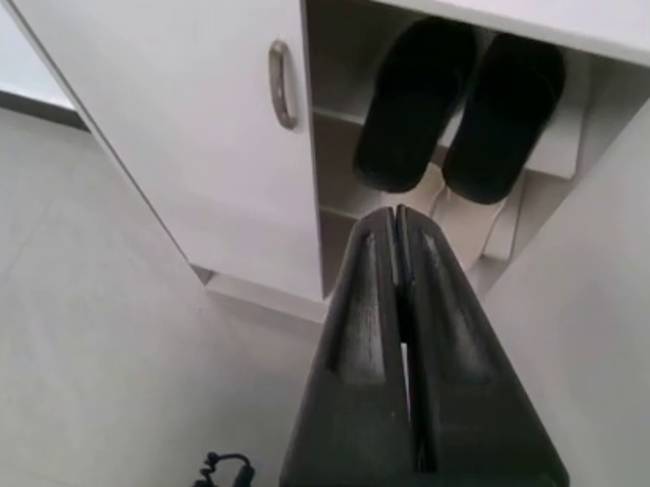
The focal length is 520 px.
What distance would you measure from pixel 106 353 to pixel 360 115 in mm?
772

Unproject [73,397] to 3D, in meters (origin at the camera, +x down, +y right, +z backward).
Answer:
(0.306, -0.495, -1.039)

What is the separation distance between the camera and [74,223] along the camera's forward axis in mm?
1178

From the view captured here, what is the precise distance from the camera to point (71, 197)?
1.20m

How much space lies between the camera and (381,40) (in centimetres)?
61.0

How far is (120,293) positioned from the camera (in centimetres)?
110.5

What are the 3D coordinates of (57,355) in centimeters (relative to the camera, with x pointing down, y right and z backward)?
(22.7, -53.8, -106.7)

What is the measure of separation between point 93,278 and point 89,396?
246 millimetres

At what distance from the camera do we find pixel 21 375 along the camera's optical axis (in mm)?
1062

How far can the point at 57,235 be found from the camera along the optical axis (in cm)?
117.2

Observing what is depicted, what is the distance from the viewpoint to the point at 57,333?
1.08 metres

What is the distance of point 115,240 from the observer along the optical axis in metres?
1.15

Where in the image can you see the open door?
(646, 333)
